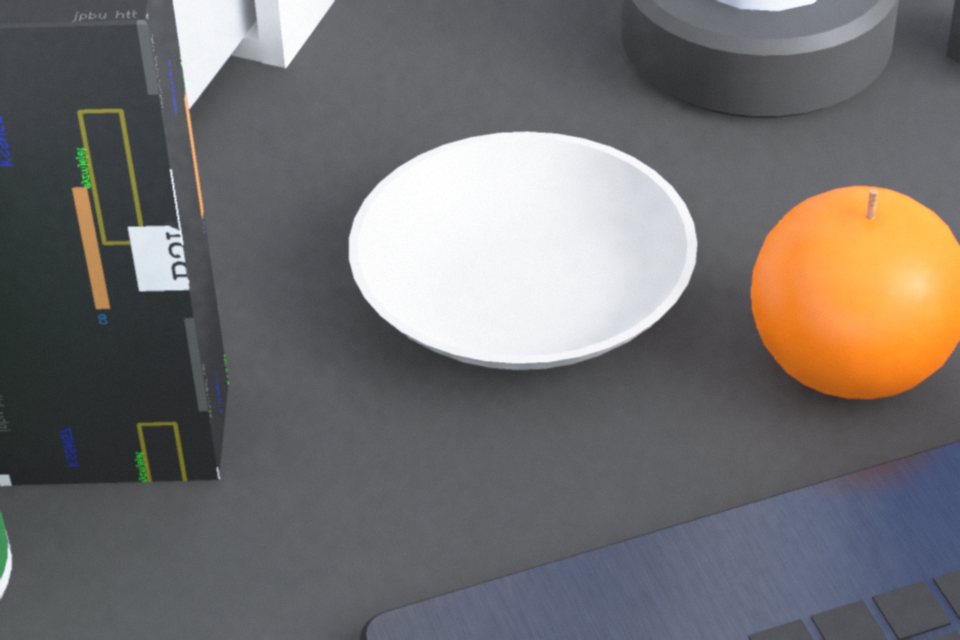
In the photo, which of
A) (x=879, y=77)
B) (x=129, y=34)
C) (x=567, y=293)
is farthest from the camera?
(x=879, y=77)

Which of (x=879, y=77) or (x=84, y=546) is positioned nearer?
(x=84, y=546)

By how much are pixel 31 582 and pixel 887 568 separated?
9.73 inches

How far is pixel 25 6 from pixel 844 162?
0.33 meters

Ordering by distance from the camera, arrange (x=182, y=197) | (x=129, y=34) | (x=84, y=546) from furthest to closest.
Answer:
1. (x=84, y=546)
2. (x=182, y=197)
3. (x=129, y=34)

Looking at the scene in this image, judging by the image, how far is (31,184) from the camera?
57.4cm

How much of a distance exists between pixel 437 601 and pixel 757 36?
258 mm

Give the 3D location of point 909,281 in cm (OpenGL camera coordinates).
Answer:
(12.6, 1.1, -63.4)

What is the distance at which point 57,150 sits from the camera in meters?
0.57

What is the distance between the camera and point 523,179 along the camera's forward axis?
2.417 feet

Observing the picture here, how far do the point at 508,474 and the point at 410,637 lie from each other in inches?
3.05

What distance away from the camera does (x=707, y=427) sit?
0.67 meters

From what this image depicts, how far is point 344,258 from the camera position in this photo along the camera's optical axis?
0.73 meters

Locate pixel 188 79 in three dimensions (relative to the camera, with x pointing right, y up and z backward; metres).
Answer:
(-0.104, 0.086, -0.768)

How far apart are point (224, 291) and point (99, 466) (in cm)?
9.1

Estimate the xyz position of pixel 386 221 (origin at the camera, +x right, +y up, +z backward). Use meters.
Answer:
(-0.031, 0.033, -0.715)

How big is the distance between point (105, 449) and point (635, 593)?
0.17 meters

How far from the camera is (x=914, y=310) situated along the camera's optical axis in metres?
0.64

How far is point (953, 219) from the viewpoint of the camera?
0.74m

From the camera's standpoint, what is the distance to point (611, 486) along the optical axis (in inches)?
25.63

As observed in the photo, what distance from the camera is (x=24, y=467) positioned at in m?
0.65
